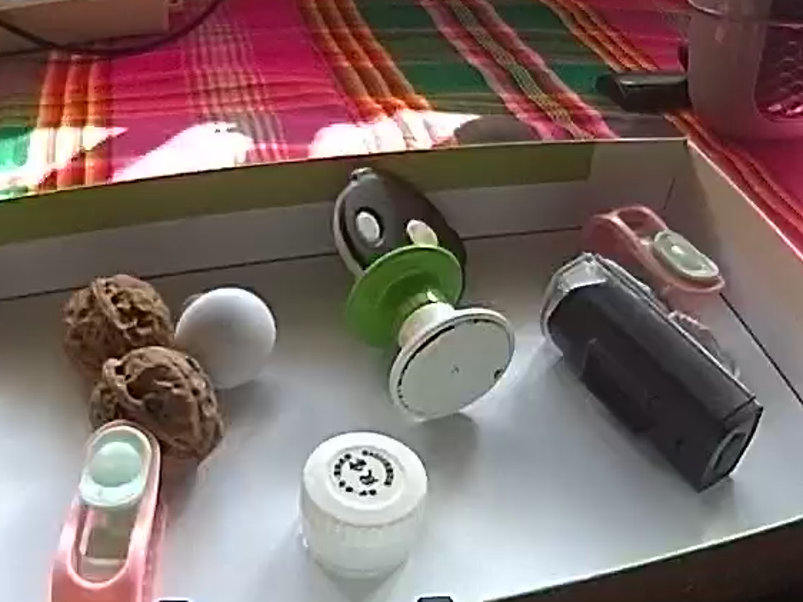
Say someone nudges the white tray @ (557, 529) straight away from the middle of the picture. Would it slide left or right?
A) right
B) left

A) right

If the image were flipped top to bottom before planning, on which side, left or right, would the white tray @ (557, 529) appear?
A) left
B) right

B) right

